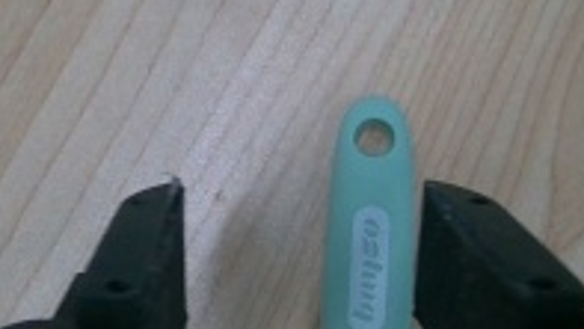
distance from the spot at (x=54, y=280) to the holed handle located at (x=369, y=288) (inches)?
Around 2.7 inches
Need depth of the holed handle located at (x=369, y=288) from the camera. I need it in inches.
Around 4.9 inches
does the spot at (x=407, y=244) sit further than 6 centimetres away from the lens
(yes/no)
Yes
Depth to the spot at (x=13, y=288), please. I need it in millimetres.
Around 135 millimetres
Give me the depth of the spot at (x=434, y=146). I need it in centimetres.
Around 13.7 centimetres
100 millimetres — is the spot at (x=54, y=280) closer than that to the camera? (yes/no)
No
